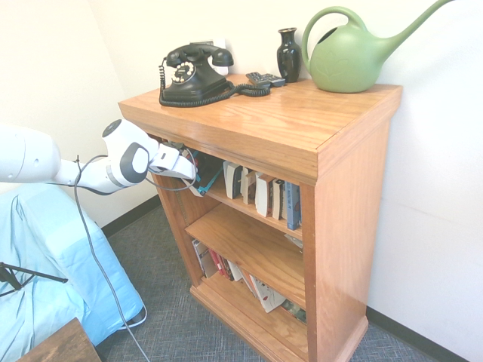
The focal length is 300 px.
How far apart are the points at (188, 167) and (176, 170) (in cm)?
3.6
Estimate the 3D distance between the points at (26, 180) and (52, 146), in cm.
7.9
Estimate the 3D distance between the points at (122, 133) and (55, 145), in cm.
18.4
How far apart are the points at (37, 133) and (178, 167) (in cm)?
35.2
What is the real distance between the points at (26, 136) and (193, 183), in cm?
50.9
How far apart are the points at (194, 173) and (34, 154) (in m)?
0.411
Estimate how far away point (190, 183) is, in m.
0.972
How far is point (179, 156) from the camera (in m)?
0.855
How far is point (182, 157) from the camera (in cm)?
85.2
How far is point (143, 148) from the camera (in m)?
0.777
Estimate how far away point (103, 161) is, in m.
0.769
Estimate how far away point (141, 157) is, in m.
0.764
